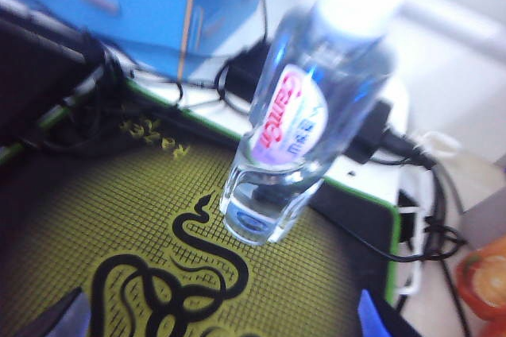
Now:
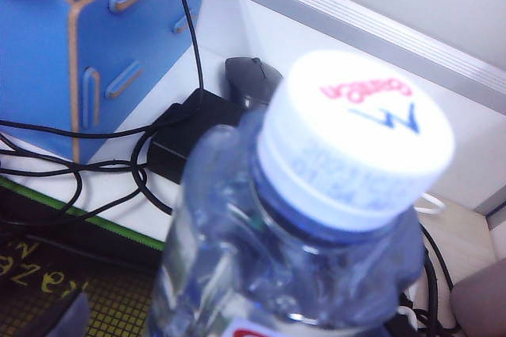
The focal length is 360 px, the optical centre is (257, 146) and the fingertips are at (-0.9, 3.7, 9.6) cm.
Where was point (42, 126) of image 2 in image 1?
[161, 46]
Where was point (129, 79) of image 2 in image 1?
[216, 24]
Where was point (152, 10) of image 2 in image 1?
out of view
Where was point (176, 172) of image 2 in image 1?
[246, 92]
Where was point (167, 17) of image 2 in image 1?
out of view
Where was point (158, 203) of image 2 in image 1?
[234, 108]
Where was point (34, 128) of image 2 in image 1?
[156, 48]
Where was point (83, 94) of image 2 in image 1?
[191, 24]
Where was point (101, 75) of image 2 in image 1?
[203, 13]
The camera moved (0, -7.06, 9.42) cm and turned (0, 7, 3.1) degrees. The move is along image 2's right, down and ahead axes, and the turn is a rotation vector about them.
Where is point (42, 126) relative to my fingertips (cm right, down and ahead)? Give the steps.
In image 1: (161, 46)
Lens distortion: small
With the camera's turn undone = (161, 46) rotated by (0, -7, -3.1) degrees = (106, 49)
Shift in y = 49 - 126 = -77 px
Pixels from centre = 49 - 146 = -97 px
Depth = (focal length * move down - pixels from centre * move ahead) / shift = (360 * (-7.06) - (-97) * 9.42) / (-77) = (-2541.6 - (-913.74)) / (-77) = -1627.86 / (-77) = 21.1 cm
Right of the camera = (x - centre x) * depth / focal length = (42 - 257) * 21.1 / 360 = -12.6 cm
Down from the camera = (y - centre y) * depth / focal length = (126 - 146) * 21.1 / 360 = -1.2 cm
Offset = (right, down, depth) - fingertips = (-12.6, -1.2, 21.1) - (-0.9, 3.7, 9.6) = (-11.7, -4.9, 11.5) cm
Between the fingers? no
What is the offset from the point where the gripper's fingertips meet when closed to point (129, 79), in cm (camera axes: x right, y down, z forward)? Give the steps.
In image 1: (216, 24)
Lens distortion: small
With the camera's turn undone = (216, 24) rotated by (0, -7, -3.1) degrees = (164, 25)
Shift in y = 25 - 79 = -54 px
Pixels from centre = 25 - 146 = -121 px
Depth = (focal length * move down - pixels from centre * move ahead) / shift = (360 * (-7.06) - (-121) * 9.42) / (-54) = (-2541.6 - (-1139.82)) / (-54) = -1401.78 / (-54) = 26.0 cm
Right of the camera = (x - centre x) * depth / focal length = (129 - 257) * 26.0 / 360 = -9.2 cm
Down from the camera = (y - centre y) * depth / focal length = (79 - 146) * 26.0 / 360 = -4.8 cm
Offset = (right, down, depth) - fingertips = (-9.2, -4.8, 26.0) - (-0.9, 3.7, 9.6) = (-8.3, -8.5, 16.4) cm
Between the fingers? no
